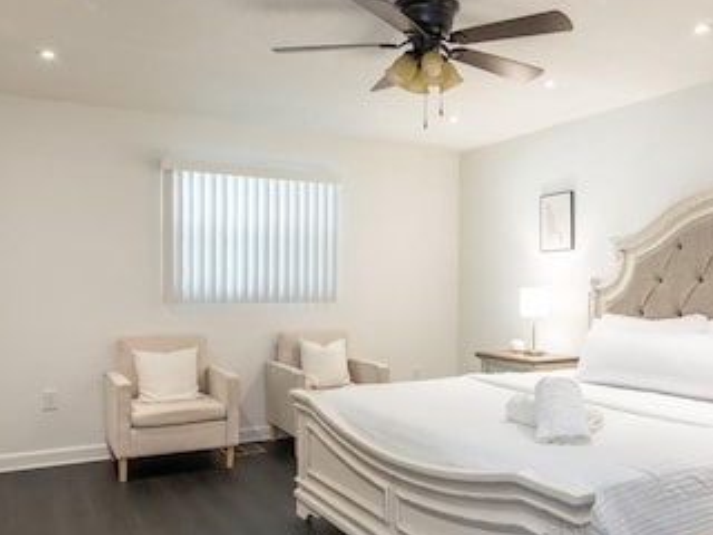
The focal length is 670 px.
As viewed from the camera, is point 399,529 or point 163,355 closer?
point 399,529

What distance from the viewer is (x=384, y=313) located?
594 centimetres

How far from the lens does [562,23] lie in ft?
8.21

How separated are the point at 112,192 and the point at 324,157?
1.68 m

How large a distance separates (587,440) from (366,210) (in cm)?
373

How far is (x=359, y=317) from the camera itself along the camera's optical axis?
19.1 feet

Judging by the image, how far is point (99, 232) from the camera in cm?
494

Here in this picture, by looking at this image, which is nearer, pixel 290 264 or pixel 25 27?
pixel 25 27

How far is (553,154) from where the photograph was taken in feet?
16.9

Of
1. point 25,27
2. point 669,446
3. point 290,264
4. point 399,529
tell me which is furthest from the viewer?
point 290,264

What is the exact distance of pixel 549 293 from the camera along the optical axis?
4.94 m

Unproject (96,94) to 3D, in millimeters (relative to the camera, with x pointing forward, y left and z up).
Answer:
(4616, 1705, 1146)

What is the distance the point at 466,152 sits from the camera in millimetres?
6226

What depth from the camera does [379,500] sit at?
2.87 meters

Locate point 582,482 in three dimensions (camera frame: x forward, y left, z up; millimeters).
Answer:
(1986, -699, -661)

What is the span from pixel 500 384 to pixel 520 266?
2017mm

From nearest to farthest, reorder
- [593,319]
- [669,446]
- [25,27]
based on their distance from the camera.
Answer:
[669,446] → [25,27] → [593,319]

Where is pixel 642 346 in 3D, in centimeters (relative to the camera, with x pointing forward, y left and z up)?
(352, -157, -43)

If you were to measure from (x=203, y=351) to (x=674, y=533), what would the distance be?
12.3 ft

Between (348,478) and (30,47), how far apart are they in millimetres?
2799

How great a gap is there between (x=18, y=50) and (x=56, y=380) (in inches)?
87.2

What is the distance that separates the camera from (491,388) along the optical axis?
356 cm

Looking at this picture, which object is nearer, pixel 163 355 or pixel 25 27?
pixel 25 27
